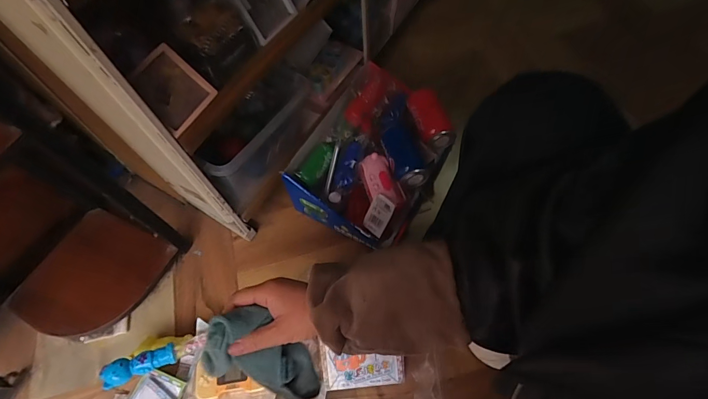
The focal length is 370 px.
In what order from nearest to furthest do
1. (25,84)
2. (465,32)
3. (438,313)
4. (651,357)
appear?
(651,357) → (438,313) → (25,84) → (465,32)

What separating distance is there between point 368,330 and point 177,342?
0.478 metres

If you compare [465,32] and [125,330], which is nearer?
[125,330]

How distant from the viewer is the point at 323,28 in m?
0.743

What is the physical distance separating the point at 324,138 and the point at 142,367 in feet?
1.668

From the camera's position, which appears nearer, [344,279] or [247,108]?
[344,279]

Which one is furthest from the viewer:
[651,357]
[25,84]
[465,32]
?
[465,32]

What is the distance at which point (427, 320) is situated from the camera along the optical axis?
33.6cm

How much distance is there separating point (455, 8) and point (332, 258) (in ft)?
2.998

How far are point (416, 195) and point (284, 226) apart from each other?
286mm

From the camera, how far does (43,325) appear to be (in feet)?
2.240

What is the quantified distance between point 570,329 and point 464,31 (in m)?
1.178

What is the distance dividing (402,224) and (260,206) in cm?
30.4

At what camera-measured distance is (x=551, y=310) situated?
271 mm

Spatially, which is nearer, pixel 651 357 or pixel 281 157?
pixel 651 357

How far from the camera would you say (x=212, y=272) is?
0.752m

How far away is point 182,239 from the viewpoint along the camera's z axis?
0.734m

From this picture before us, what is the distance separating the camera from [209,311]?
70.7 centimetres

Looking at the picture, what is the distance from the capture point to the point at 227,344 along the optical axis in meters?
0.379

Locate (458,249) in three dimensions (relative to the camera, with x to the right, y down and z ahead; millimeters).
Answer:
(101, 48, 355)

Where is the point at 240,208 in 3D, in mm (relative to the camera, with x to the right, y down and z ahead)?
(-218, 18, 705)

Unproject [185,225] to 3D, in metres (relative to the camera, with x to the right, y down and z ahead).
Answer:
(-0.370, 0.057, 0.810)

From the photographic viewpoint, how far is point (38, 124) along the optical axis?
0.713 meters
